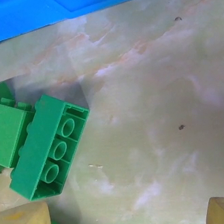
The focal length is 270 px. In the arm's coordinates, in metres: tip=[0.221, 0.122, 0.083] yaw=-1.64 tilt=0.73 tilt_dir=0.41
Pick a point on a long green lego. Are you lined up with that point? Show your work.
Long green lego: at (50, 147)
Going straight down, the gripper lands at: (175, 190)
Offset right in the image ≈ -0.067 m
Offset up in the image ≈ 0.027 m
Image right, in the arm's axes = (cos(yaw), sin(yaw)) = (cos(-1.64), sin(-1.64)) = (-0.069, -0.998)
Image up, in the arm's axes = (-sin(yaw), cos(yaw)) = (0.998, -0.069)
Move = offset right · image right + offset up · image up = -0.067 · (-0.069, -0.998) + 0.027 · (0.998, -0.069) = (0.032, 0.065) m
Goal = tip + move = (0.221, 0.122) + (0.032, 0.065) = (0.253, 0.187) m
Length of the move = √(0.032² + 0.065²) = 0.072 m
Lined up (within 0.02 m)? 0.072 ≥ 0.02, so no
